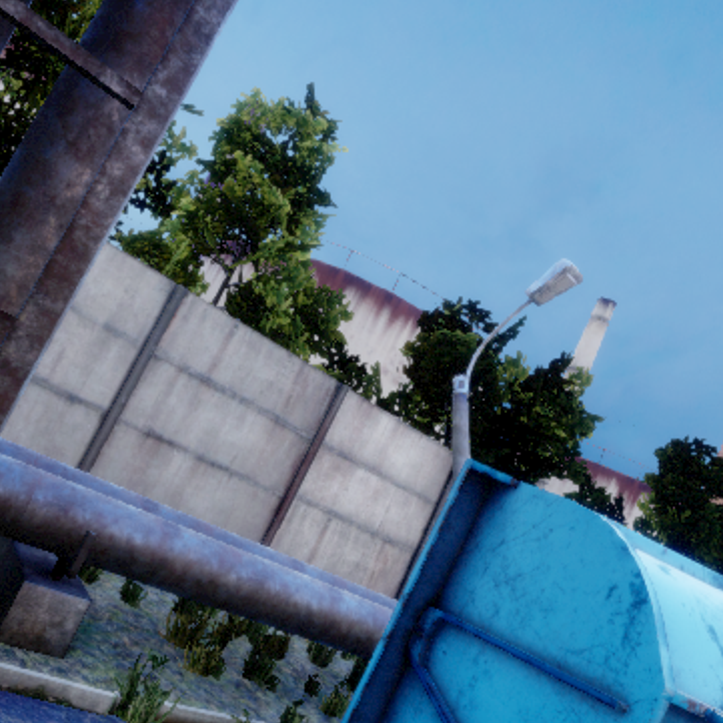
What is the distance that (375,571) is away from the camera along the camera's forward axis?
10518 millimetres

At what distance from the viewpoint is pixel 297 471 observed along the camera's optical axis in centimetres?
940

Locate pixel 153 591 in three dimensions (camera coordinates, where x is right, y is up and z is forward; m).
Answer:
(-2.76, -3.06, 8.11)

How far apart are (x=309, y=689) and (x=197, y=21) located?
22.6ft

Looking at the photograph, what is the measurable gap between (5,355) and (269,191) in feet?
41.5

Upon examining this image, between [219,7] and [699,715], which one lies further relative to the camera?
[699,715]

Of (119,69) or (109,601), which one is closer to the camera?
(119,69)

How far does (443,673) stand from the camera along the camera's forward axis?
4.68 m

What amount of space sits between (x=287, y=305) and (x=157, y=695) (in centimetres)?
1074

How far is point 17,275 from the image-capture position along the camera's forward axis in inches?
114

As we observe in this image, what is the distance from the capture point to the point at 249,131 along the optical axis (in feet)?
49.3

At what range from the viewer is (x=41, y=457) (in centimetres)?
574

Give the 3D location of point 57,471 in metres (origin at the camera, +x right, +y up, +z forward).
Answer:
(-2.88, -1.05, 5.74)

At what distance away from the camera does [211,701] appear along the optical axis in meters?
5.59

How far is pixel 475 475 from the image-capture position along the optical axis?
530cm

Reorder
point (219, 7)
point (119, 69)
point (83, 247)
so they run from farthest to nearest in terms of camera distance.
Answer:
point (119, 69), point (219, 7), point (83, 247)

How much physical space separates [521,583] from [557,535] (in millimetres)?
419

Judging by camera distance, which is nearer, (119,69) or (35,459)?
(119,69)

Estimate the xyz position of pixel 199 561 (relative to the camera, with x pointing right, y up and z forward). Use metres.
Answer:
(-1.46, -1.80, 5.53)

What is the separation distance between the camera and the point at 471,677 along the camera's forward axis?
4.42m

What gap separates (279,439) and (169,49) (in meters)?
6.92

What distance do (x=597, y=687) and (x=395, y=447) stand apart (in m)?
7.04

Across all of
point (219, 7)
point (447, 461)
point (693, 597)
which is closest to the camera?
point (219, 7)
